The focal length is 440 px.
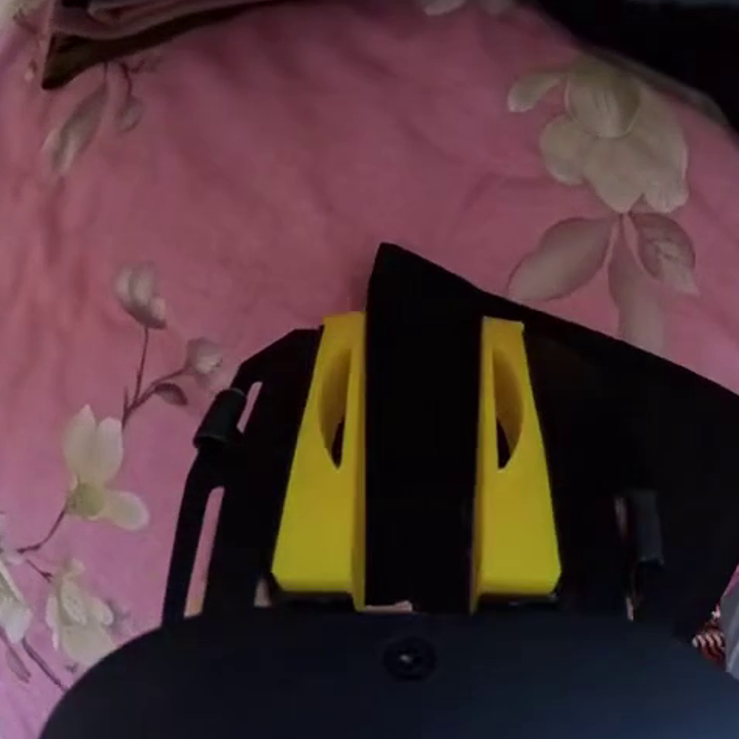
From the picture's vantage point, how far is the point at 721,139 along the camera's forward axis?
0.591 ft

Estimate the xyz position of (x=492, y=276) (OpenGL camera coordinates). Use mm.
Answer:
(56, 42, -191)

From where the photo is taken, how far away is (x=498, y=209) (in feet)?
0.623

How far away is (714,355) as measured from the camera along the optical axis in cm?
19.0

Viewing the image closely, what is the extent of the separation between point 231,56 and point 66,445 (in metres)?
0.228

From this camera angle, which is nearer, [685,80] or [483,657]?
[483,657]

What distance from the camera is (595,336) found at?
186mm

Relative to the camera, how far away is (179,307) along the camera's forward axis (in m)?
0.200

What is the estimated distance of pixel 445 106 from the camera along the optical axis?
0.190 meters

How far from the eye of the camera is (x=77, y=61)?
20.5cm

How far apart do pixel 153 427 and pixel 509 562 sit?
18.5cm

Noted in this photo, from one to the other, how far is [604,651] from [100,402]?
230 mm

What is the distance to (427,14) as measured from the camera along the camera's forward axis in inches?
7.48

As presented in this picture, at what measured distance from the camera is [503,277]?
19.1 centimetres

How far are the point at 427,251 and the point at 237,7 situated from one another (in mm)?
194

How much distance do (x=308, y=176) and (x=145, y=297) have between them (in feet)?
0.326

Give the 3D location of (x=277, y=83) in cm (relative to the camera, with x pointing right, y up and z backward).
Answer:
(-5.2, 14.6, -19.7)

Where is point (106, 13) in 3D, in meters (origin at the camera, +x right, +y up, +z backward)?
(-0.171, 0.206, -0.185)

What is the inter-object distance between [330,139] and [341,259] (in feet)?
0.202

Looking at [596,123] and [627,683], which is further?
[596,123]
